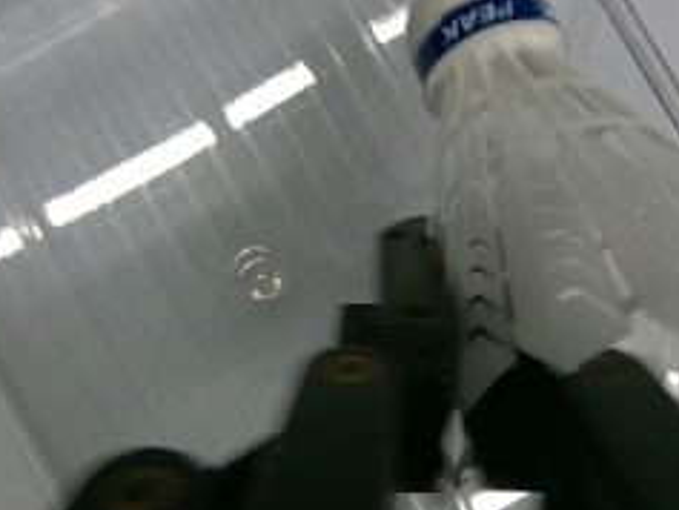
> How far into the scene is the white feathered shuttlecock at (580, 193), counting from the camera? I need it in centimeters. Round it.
Roughly 8 cm
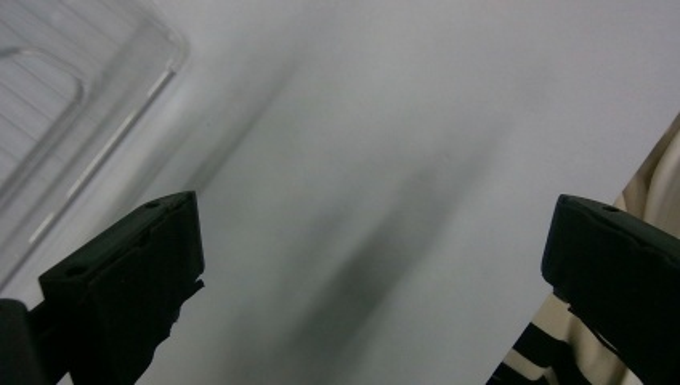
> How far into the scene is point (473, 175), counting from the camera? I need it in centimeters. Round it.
Roughly 16 cm
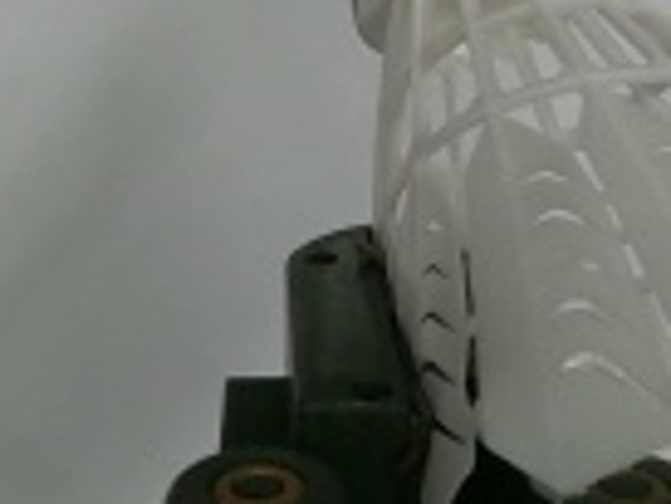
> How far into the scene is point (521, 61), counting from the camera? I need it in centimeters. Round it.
Roughly 8 cm
